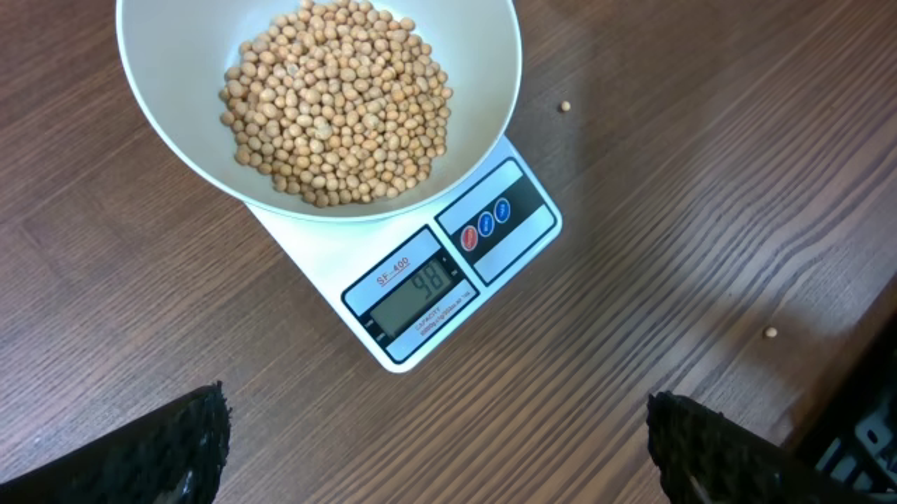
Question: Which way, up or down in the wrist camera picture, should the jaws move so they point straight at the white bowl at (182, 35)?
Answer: Pointing the TCP at the white bowl means moving it in the image up.

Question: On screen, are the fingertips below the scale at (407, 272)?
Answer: Yes.

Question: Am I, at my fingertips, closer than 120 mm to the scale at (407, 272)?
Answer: No.

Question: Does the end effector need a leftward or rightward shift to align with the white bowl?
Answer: With the gripper as reference, the white bowl sits to the left.

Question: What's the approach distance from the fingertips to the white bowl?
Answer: Measured along the approach axis, the fingertips are short of the white bowl by 158 mm.

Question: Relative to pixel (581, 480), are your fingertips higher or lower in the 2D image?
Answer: In the 2D image, the fingertips appear higher than pixel (581, 480).

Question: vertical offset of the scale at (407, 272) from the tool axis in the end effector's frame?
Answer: The up/down move of the end effector in its own frame that lines it up with the scale at (407, 272) is 57 mm down.

